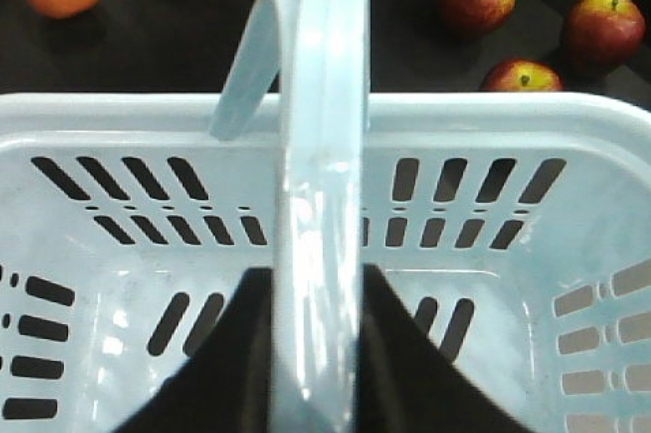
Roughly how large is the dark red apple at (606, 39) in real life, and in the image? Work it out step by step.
Actual size ≈ 7.0 cm
Edge pixels: (577, 2), (624, 61)
Size in pixels = √((624 − 577)² + (61 − 2)²) = 75 px
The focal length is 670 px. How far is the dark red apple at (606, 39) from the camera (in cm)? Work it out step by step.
Distance = focal length × actual size ÷ size in pixels = 670 × 7.0 ÷ 75 = 62.5 cm
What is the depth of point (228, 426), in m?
0.070
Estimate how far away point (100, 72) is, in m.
0.606
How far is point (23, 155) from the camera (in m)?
0.246
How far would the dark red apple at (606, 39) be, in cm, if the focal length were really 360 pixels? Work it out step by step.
Distance = focal length × actual size ÷ size in pixels = 360 × 7.0 ÷ 75 = 33.6 cm
